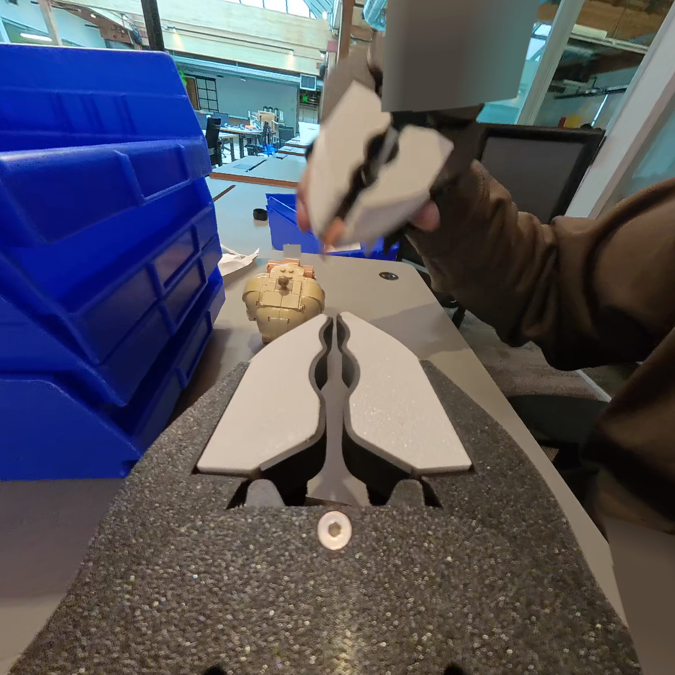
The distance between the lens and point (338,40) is 481.9 centimeters.
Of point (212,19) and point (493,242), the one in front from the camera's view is point (493,242).
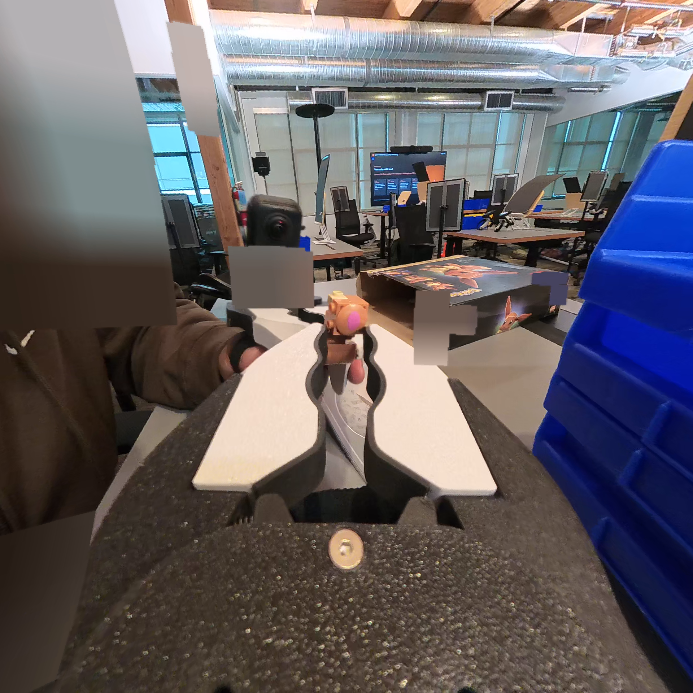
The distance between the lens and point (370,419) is 7.9 centimeters.
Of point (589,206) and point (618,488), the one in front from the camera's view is point (618,488).
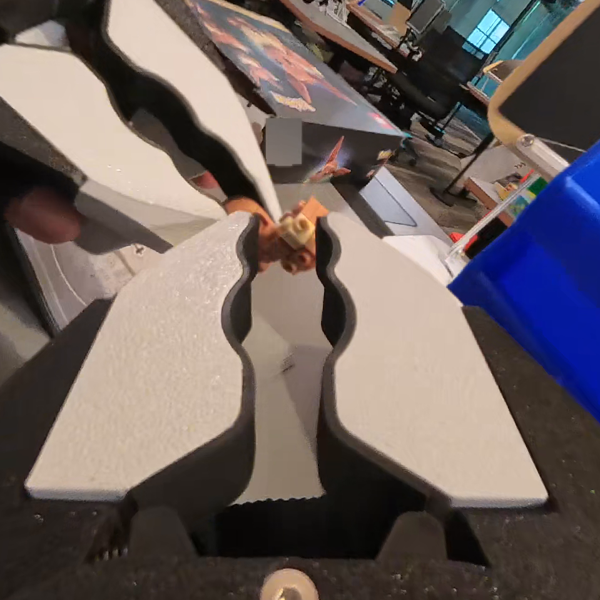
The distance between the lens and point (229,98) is 16.8 centimeters.
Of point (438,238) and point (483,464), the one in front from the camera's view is point (483,464).
